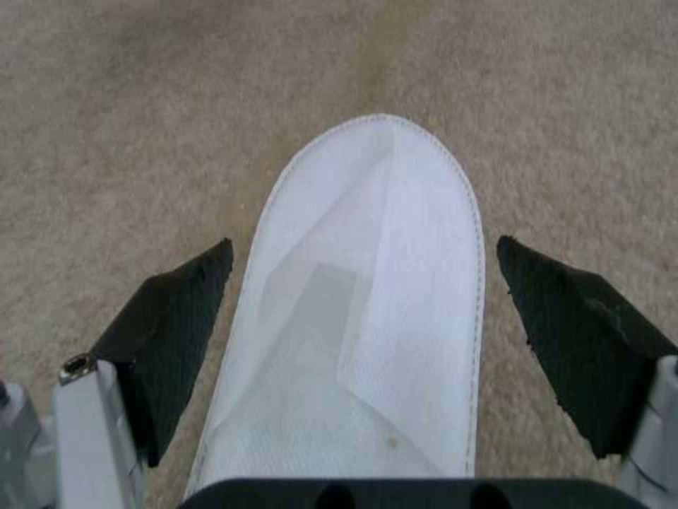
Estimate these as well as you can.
[request] Estimate depth: the spot at pixel (562,462).
A: 3.4cm
B: 11.5cm
C: 6.2cm
[reply] B
[request] Is the spot at pixel (202,324) at a shallower depth than the spot at pixel (183,57)?
A: No
B: Yes
[reply] B
[request] Need to know the nearer one: the spot at pixel (195,225) or the spot at pixel (649,101).
A: the spot at pixel (195,225)
B: the spot at pixel (649,101)
[reply] A
[request] Which would the camera see as farther away: the spot at pixel (313,384) or the spot at pixel (597,221)?
A: the spot at pixel (313,384)
B: the spot at pixel (597,221)
[reply] B
[request] How far do you reckon the spot at pixel (562,462) is from the spot at pixel (313,384)?
A: 8.7cm
B: 5.0cm
[reply] A
[request] what's the real distance the spot at pixel (597,221) to the spot at pixel (202,324)
A: 29.4cm
B: 18.3cm
C: 47.3cm
[reply] B
[request] From the spot at pixel (195,225), how far is the spot at pixel (649,101)?
A: 53.7cm
B: 14.9cm
C: 28.3cm
D: 7.9cm
[reply] C
